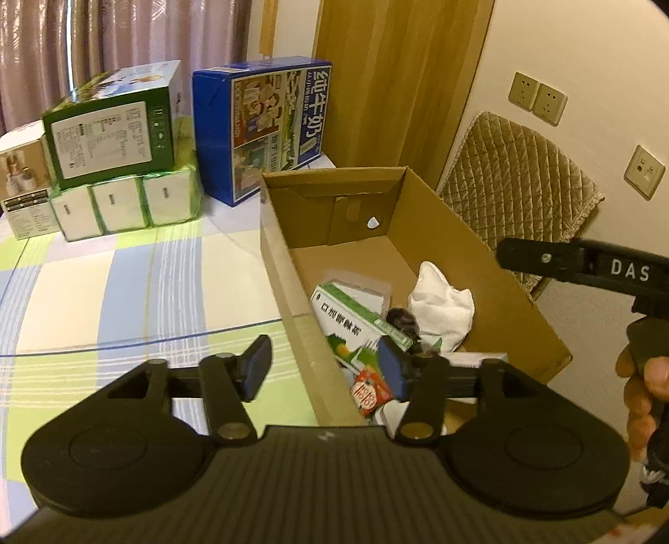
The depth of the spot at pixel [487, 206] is 75 centimeters.
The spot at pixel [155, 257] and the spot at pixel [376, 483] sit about 45 centimeters from each other.
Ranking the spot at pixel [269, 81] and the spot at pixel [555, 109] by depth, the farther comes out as the spot at pixel [555, 109].
